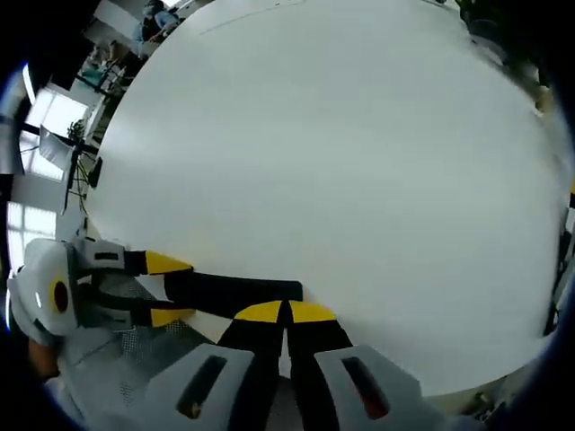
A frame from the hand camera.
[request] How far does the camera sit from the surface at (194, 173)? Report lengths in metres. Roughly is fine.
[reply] Roughly 0.18 m from the viewpoint.
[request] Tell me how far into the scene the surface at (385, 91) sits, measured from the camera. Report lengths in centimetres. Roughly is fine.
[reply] Roughly 13 cm from the viewpoint.
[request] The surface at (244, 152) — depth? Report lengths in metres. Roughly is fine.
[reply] Around 0.16 m.
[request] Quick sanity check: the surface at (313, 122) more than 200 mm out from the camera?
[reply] No.
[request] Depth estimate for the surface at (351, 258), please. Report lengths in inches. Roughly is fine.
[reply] 5 in from the camera.
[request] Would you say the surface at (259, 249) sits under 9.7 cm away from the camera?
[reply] No.
